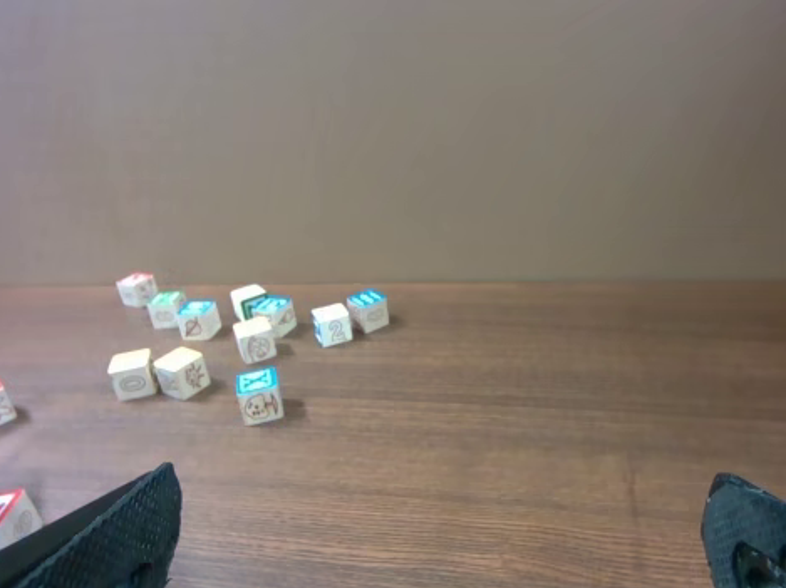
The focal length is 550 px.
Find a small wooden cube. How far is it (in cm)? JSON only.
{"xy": [181, 369], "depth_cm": 44.7}
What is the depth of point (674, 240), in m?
0.601
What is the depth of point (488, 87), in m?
0.551
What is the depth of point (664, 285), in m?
0.608
